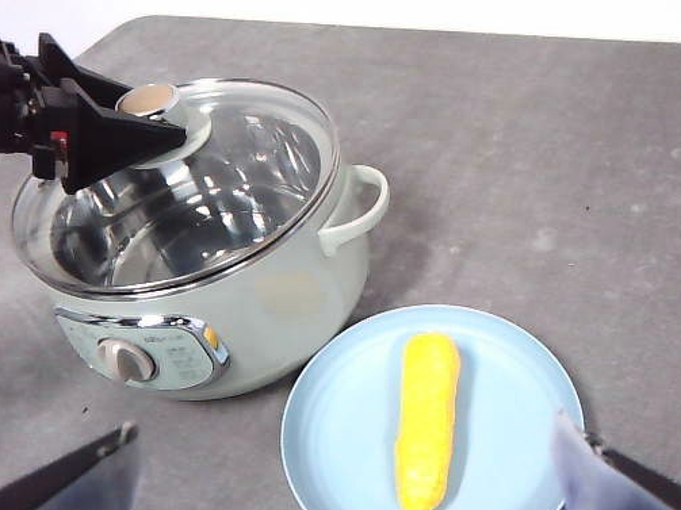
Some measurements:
<question>Relative to the gripper's fingertips, which is farther away, the corn or the lid? Answer in JSON.</question>
<answer>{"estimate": "lid"}</answer>
<question>Looking at the photo, should the gripper move up or down to decrease its distance from the light-blue plate near 505,497? Answer in JSON.</question>
<answer>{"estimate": "down"}</answer>
<question>State whether the light-blue plate near 505,497 lies to the right or left of the lid as seen in the image. Answer in JSON.</question>
<answer>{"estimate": "right"}</answer>
<question>If the camera-carrying gripper advances 0.1 m, do the fingertips stop short of the point even with the light-blue plate near 505,497? Answer in JSON.</question>
<answer>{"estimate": true}</answer>
